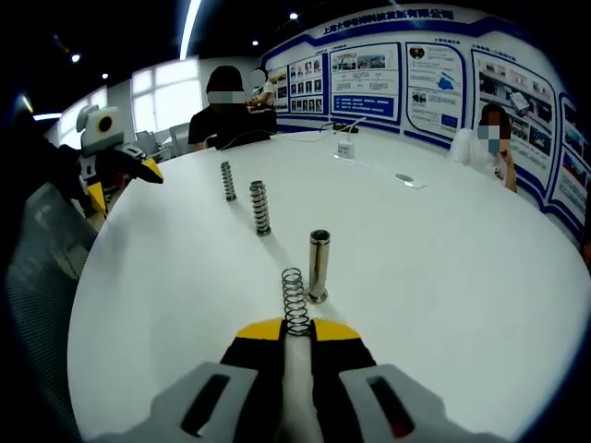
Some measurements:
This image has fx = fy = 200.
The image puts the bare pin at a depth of 4.6 inches.
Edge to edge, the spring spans 0.7 inches.
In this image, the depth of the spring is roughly 5.3 inches.
